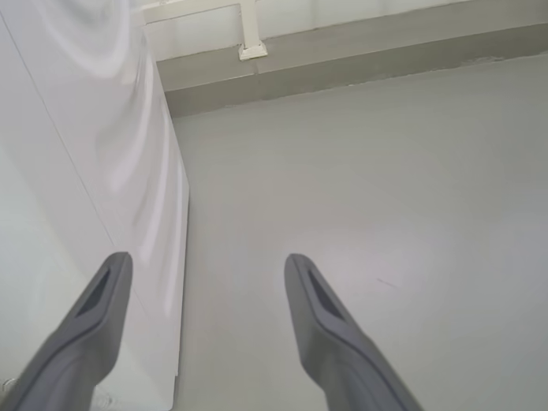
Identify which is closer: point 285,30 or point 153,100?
point 153,100

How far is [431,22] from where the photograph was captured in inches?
43.37

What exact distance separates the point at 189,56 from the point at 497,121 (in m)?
0.780

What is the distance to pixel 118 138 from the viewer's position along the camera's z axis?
1.198ft

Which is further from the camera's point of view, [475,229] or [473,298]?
[475,229]

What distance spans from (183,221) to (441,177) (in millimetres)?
437

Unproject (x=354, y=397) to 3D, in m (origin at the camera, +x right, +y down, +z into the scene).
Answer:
(0.014, 0.034, 0.071)

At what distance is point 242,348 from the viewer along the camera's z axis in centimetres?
48.3

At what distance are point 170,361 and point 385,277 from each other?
0.308 meters

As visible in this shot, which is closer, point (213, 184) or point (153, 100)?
point (153, 100)

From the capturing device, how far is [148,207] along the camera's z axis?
0.433 m

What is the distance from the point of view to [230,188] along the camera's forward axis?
75.3cm

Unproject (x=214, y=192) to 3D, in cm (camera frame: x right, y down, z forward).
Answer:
(-11.5, -2.7, 74.6)

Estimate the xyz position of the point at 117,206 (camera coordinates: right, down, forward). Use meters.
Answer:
(-0.140, 0.000, 0.330)

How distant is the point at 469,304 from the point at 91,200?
46.2 cm

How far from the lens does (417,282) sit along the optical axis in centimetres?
54.8

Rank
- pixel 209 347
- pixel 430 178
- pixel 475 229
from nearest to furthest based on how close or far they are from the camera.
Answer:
pixel 209 347
pixel 475 229
pixel 430 178

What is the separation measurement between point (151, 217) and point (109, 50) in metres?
0.184

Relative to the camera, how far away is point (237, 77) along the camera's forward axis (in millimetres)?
993

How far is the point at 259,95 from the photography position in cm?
101.3

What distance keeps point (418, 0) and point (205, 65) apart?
616mm

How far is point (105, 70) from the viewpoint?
35.6cm

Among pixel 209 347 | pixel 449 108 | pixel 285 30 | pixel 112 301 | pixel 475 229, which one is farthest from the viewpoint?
pixel 285 30
